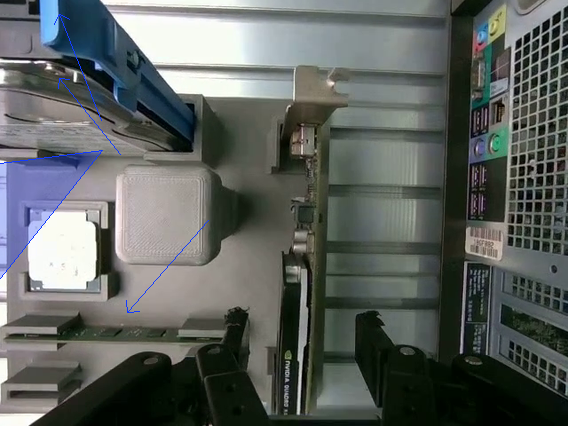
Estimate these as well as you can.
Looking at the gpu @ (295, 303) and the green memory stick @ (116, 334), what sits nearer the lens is the gpu.
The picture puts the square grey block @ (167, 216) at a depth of 10 centimetres.
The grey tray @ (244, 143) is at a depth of 24 centimetres.
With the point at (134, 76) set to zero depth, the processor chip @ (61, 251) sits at 11 centimetres.
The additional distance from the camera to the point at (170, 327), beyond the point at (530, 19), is 6 centimetres.
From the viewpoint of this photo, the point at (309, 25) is 24 centimetres away.
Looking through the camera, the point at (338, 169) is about 25 centimetres away.
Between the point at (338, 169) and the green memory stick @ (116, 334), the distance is 18 centimetres.
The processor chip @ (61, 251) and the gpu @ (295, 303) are 16 centimetres apart.
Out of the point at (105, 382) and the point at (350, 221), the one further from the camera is the point at (350, 221).
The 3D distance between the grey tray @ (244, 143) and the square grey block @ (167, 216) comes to 15 centimetres.
